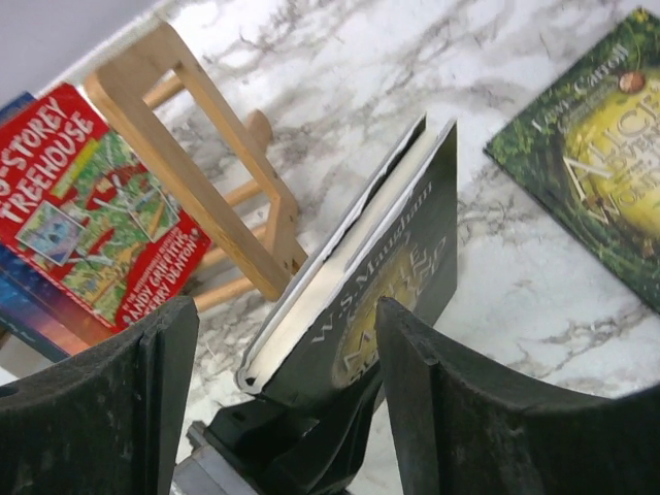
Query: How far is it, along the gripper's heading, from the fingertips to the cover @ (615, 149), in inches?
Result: 7.8 in
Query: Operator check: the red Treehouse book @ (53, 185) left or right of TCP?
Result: Left
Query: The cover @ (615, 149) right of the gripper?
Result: Yes
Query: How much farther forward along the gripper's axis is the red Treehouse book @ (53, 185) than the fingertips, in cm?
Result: 18.8 cm
